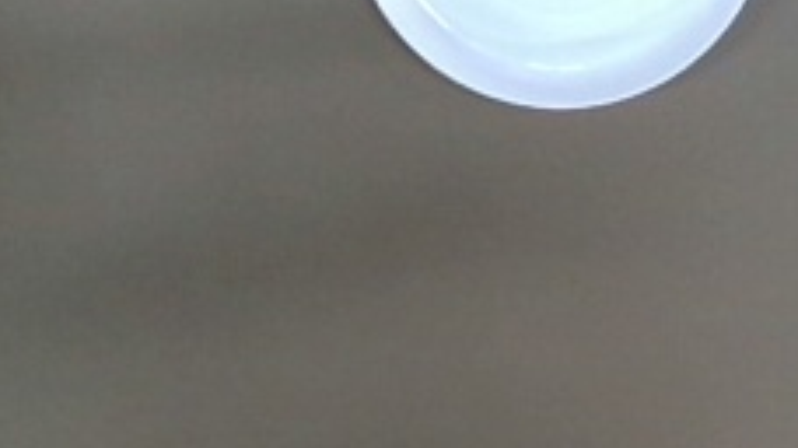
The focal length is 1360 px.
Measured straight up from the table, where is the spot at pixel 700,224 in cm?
Approx. 0.0 centimetres

